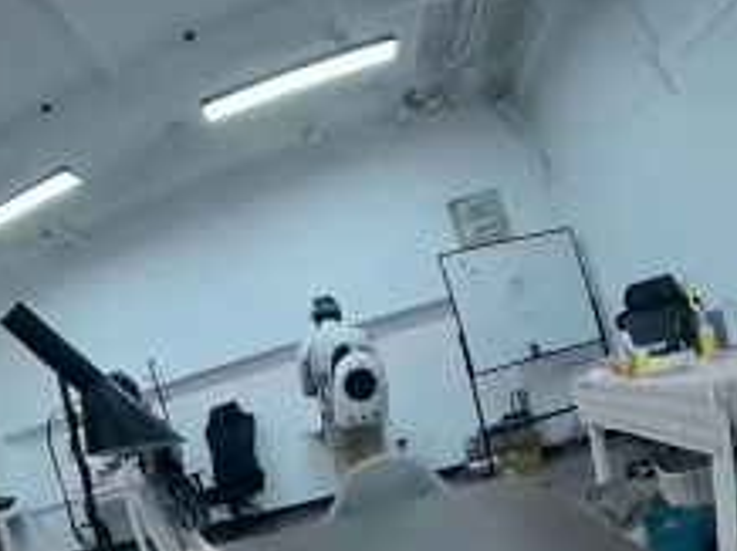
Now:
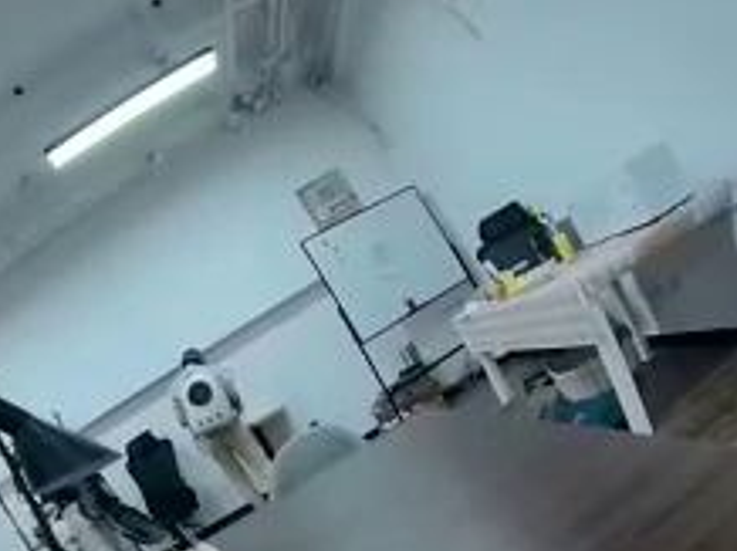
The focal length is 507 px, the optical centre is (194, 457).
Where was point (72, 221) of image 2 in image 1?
[214, 177]
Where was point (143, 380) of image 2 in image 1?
[248, 350]
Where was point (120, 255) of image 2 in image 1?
[253, 222]
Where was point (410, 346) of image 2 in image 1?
[522, 392]
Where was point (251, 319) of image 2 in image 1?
[371, 318]
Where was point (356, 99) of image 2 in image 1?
[532, 124]
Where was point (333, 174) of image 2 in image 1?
[489, 194]
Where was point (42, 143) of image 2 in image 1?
[201, 93]
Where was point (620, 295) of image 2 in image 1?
out of view
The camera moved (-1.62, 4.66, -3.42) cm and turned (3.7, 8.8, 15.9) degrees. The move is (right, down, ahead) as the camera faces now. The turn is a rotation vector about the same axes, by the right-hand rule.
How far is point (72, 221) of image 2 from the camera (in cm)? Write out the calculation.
In image 1: (214, 177)
Lens distortion: too large to triangulate
Depth by eye: about 431.4 cm
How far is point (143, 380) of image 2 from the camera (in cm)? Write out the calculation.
In image 1: (248, 350)
Lens distortion: small
Corrected for the turn = (248, 350) rotated by (-3.7, -8.8, -15.9) degrees = (144, 384)
Disparity in y = 384 - 380 = 4 px, too small to triangulate
Depth by eye: about 448.3 cm
